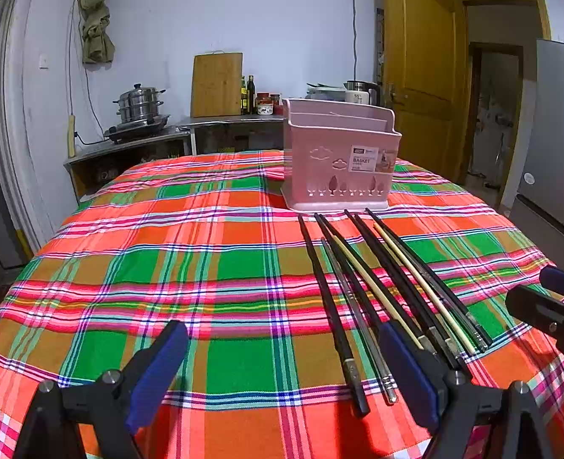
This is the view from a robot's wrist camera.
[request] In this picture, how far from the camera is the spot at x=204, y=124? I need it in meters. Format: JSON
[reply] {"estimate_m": 1.173}
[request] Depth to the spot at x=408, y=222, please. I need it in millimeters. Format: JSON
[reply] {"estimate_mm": 311}
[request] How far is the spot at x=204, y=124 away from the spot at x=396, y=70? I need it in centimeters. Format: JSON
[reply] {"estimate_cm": 120.3}
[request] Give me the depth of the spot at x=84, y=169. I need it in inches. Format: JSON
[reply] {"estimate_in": 44.7}
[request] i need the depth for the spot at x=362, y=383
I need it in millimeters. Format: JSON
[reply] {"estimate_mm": 133}
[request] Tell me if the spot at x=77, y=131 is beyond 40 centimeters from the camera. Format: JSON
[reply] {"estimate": true}
